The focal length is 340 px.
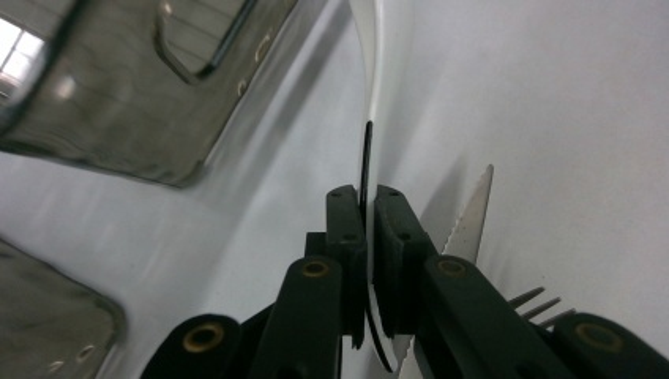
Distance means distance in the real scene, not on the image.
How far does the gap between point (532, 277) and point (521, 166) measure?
0.137 ft

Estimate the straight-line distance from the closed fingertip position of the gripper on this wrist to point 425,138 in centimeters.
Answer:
4.3

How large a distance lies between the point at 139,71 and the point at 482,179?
0.115m

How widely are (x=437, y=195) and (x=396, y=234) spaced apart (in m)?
0.060

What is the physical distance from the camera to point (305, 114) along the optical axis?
135 millimetres

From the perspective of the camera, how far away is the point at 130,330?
126 millimetres

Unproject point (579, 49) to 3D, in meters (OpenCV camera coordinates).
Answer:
(0.099, -0.056, 0.137)

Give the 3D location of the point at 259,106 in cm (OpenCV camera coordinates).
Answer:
(-3.0, -3.3, 13.5)

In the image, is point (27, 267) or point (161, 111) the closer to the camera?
point (161, 111)

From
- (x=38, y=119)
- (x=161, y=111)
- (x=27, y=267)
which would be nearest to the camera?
(x=38, y=119)

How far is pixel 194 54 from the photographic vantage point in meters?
0.093

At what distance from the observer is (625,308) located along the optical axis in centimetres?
12.5

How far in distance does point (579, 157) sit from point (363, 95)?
87 millimetres

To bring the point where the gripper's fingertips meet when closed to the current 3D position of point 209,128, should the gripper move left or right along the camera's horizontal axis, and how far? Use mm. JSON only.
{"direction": "left", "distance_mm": 54}

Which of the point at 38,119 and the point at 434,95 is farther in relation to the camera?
the point at 434,95

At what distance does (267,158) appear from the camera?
133 millimetres

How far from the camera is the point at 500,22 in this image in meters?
0.138

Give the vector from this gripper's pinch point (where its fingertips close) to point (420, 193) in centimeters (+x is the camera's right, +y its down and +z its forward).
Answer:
(2.3, -0.6, 1.7)

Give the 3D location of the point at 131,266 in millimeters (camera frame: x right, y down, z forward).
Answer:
(-77, 29, 129)

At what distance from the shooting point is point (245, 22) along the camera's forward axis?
109 mm

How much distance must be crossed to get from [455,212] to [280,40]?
0.097 m

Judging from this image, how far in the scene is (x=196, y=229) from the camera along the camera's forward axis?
5.13 inches

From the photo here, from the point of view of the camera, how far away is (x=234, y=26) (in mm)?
104

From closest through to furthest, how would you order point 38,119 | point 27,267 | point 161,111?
point 38,119 < point 161,111 < point 27,267

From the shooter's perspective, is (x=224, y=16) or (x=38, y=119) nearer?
(x=38, y=119)

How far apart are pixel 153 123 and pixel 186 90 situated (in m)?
0.014

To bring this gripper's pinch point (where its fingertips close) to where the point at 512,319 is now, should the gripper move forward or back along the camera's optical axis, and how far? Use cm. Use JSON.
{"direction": "back", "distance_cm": 6.1}
